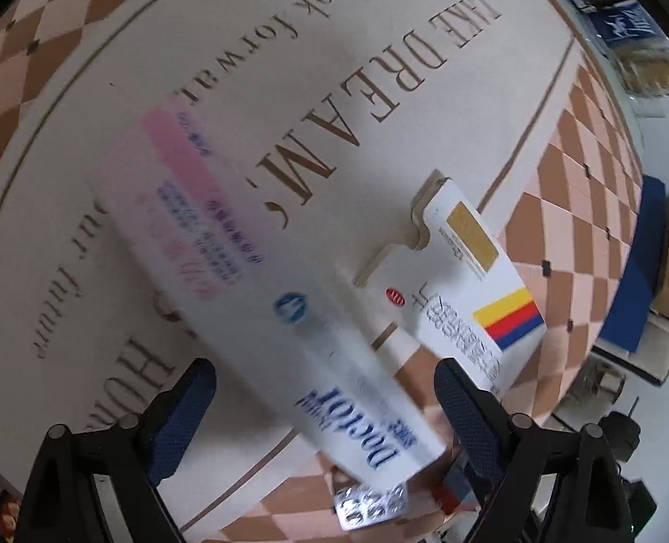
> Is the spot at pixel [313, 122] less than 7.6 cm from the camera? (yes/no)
No
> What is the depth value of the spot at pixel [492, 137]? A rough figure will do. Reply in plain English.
Close to 16 cm.
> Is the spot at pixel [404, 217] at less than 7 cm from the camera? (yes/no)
No
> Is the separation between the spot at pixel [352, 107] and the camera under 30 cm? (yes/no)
Yes
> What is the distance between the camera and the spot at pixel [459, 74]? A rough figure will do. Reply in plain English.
That's 15 cm.
